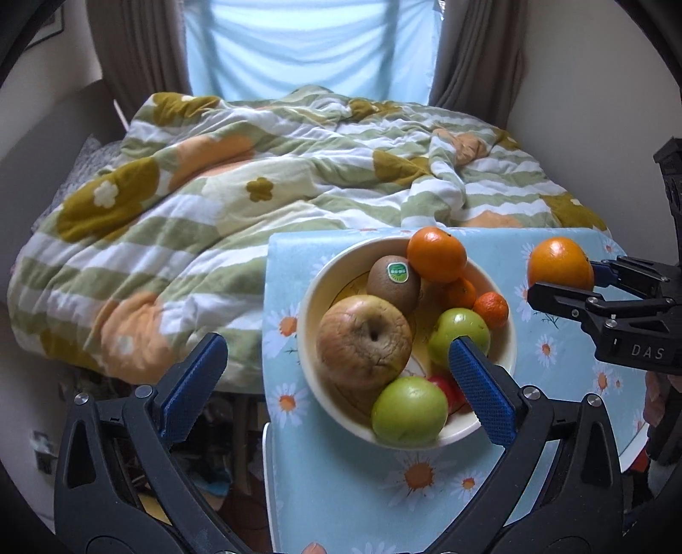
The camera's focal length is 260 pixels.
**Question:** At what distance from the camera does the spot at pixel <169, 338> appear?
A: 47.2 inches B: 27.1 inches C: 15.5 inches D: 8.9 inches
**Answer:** C

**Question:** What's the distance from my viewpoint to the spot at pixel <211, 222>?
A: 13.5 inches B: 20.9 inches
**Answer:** B

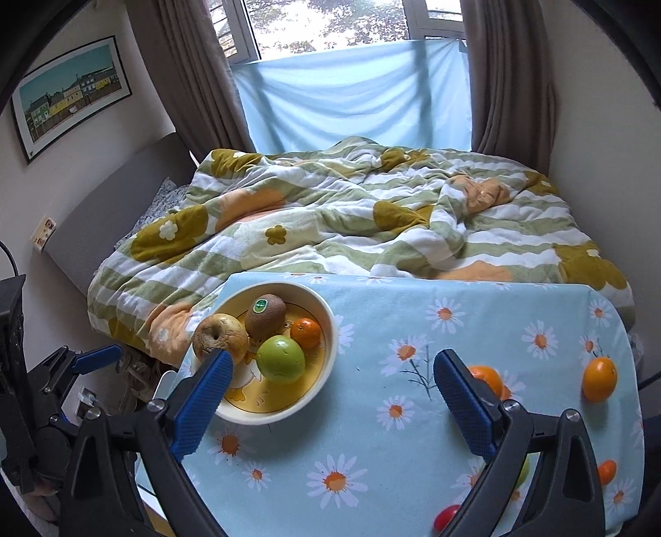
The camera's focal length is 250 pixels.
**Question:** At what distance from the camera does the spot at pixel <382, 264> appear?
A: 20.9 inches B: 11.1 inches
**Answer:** A

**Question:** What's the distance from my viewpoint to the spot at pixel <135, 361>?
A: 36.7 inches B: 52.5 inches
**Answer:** A

